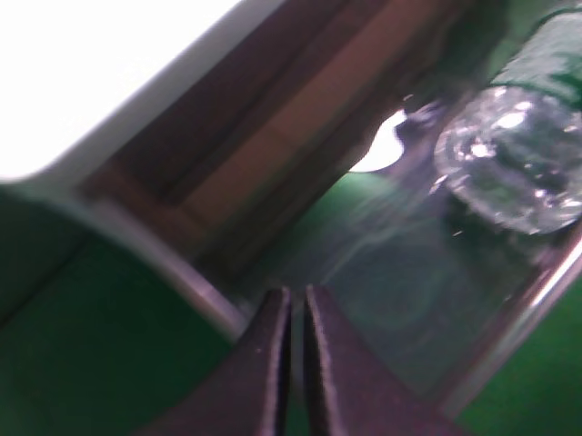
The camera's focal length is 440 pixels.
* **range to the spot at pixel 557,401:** 31.0 centimeters
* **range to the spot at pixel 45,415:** 39.6 centimeters
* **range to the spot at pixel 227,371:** 7.9 centimeters
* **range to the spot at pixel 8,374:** 42.4 centimeters
